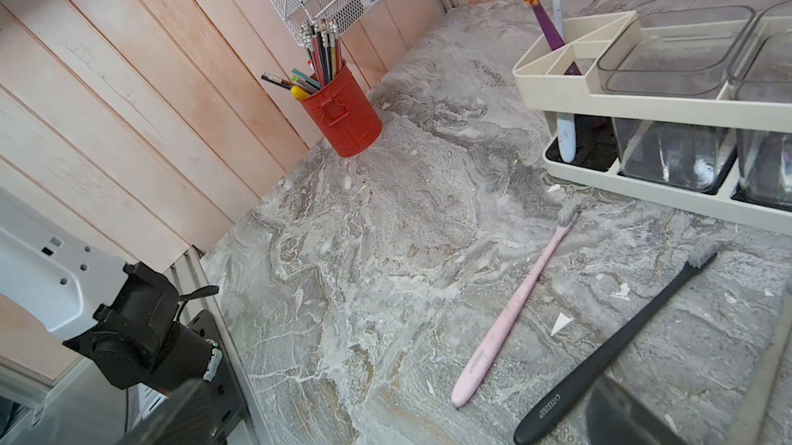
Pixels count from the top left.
Operator: Project the fingertip-to-pink toothbrush at (488, 349) vector onto the approach axis: how long is it (centimetres)? Digits only.
Robot: 15.4
Operator: how much left or right till im lined up with the pink toothbrush at (488, 349)
Answer in centimetres.
Robot: 6.5 right
